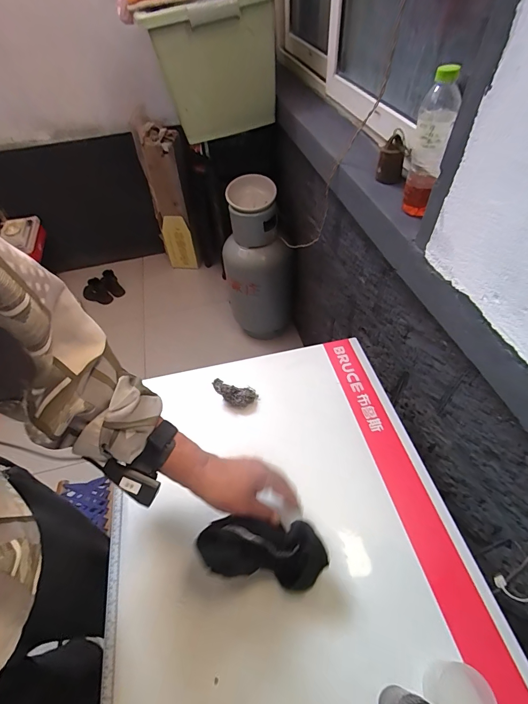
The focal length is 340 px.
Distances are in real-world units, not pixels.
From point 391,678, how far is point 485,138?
68.9 cm

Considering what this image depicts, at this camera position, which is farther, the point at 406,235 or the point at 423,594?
the point at 406,235

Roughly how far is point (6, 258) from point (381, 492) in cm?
58.7

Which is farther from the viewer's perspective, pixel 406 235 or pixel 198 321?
pixel 198 321

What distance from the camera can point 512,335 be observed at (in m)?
0.460

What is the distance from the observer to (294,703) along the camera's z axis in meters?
0.416

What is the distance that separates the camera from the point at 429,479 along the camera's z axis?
1.899 ft

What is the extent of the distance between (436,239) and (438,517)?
0.451 metres

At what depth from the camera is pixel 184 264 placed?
225.1 cm

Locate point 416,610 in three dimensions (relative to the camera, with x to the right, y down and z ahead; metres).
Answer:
(0.208, 0.352, 0.469)

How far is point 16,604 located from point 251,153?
1.663m

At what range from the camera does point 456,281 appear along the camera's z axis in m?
0.545

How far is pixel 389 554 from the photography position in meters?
0.520

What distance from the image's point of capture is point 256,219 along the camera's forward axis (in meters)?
1.365

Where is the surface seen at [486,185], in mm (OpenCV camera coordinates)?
(298, -224, 463)

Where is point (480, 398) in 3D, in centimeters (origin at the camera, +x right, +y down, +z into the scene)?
(36.2, 7.8, 57.6)

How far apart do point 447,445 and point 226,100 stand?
1.274m

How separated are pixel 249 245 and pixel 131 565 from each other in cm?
120.1

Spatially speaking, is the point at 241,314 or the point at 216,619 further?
the point at 241,314

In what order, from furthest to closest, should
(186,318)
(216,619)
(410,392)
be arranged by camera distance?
(186,318) → (410,392) → (216,619)

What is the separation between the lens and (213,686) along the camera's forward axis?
431 mm

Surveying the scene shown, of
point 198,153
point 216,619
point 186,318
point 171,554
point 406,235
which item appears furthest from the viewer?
point 186,318

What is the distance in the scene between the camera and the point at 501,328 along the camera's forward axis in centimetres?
47.6
